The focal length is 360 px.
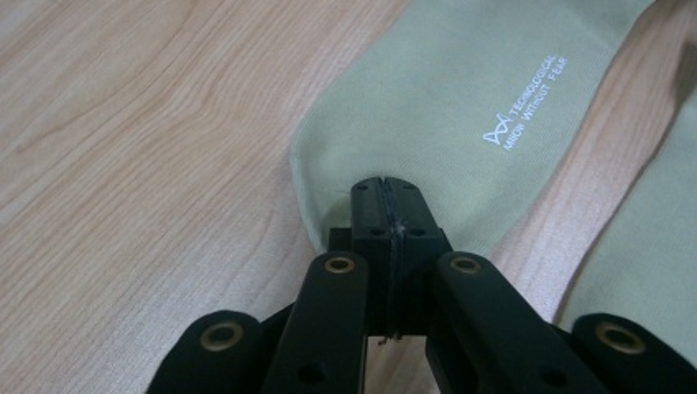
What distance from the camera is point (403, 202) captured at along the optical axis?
8.9 centimetres

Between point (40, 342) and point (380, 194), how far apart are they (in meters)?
0.11

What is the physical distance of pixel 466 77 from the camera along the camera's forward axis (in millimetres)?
132

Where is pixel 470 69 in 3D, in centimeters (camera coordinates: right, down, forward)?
(4.6, -4.8, 13.3)

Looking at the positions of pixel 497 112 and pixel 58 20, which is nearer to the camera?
pixel 497 112

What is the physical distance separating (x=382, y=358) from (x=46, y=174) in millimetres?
134

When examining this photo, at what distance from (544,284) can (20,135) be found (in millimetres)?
193

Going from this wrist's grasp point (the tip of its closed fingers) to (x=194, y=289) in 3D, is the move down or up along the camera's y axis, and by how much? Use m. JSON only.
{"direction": "down", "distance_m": 0.021}

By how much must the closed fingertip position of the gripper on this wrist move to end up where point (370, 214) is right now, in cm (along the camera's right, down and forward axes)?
(-0.4, -0.3, -2.9)

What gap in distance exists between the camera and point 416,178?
0.10m

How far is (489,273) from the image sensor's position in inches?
2.72

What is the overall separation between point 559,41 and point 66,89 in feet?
0.64

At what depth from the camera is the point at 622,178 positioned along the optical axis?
115 millimetres

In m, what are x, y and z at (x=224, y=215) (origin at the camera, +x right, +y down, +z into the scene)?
(-0.041, 0.006, 0.119)

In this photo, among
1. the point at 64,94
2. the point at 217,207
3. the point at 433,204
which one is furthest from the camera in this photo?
the point at 64,94

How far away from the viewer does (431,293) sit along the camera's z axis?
0.07 m

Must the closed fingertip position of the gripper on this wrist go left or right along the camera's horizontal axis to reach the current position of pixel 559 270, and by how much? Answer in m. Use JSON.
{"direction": "right", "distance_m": 0.054}

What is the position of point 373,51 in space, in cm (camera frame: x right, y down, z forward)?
(1.0, -5.6, 13.7)

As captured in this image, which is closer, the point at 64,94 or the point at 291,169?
the point at 291,169

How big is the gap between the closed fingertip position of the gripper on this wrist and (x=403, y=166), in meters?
0.02

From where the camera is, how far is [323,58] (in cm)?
14.0

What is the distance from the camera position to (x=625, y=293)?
103mm

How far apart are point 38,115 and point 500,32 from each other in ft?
0.60

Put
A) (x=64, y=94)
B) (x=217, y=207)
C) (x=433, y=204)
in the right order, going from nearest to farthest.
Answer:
(x=433, y=204)
(x=217, y=207)
(x=64, y=94)

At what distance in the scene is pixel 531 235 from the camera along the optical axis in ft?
0.36

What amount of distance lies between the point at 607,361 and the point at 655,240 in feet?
0.26
